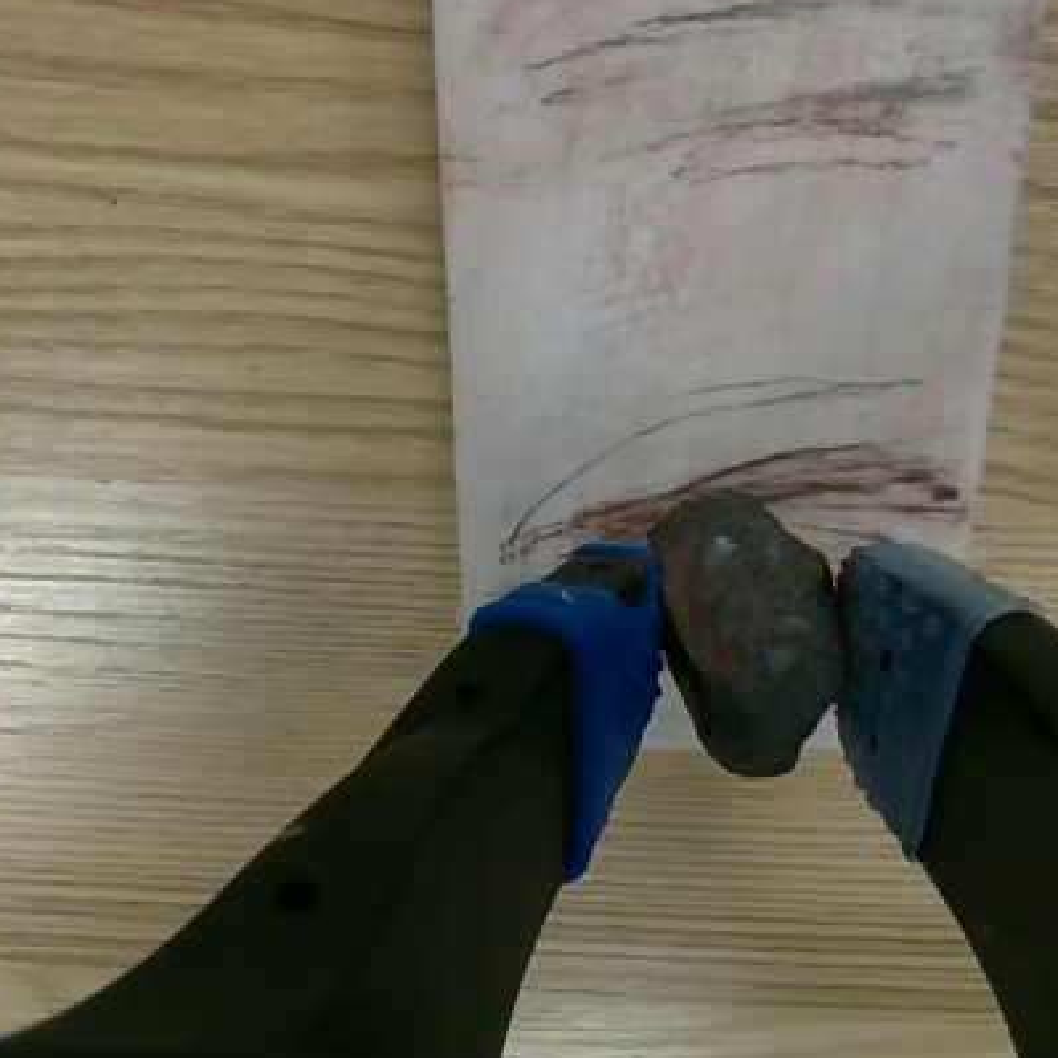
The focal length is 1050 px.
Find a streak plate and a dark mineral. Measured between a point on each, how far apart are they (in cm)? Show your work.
Streak plate: at (741, 224), depth ≈ 10.5 cm
Dark mineral: at (751, 624), depth ≈ 11.6 cm
Gap in the image plane ≈ 4.1 cm
Depth gap = 11.6 - 10.5 = 1.1 cm
Total distance = √(gap in the image plane² + depth gap²) = √(4.1² + 1.1²) = 4.2 cm
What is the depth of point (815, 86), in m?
0.100
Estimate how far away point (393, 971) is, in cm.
7.2
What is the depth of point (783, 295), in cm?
10.8
